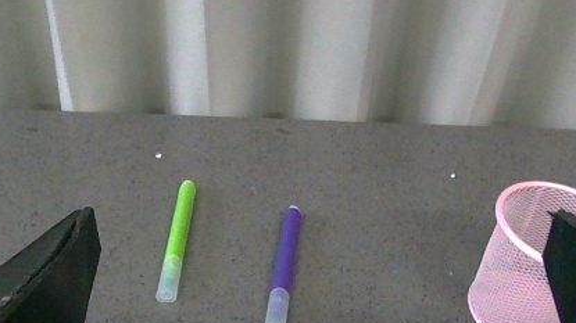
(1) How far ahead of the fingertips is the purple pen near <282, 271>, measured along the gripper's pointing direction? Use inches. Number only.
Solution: 9.8
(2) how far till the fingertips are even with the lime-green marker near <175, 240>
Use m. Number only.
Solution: 0.275
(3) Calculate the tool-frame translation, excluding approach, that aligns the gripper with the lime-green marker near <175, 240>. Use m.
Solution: left 0.085 and down 0.256
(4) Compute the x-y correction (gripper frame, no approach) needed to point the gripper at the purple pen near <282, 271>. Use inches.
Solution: right 0.2 and down 10.4
